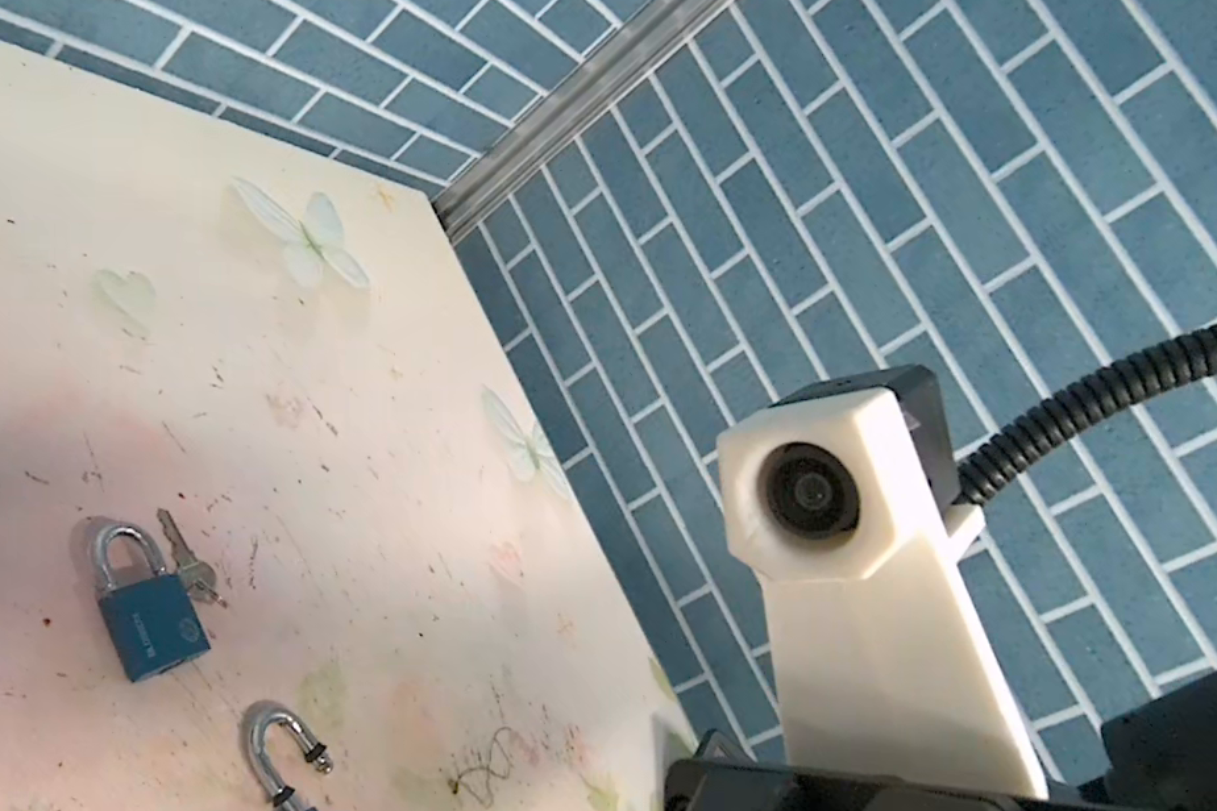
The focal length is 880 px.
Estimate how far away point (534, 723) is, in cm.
55.5
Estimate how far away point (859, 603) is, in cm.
16.0
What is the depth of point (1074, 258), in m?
0.629
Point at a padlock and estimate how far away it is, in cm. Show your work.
Pixel: (149, 614)
Edge pixels: (111, 523), (170, 666)
Size in the image = √((170 − 111)² + (666 − 523)²) = 155 px
Real size ≈ 6.6 cm
Depth = focal length × real size / size in the image = 880 × 6.6 / 155 = 37.5 cm
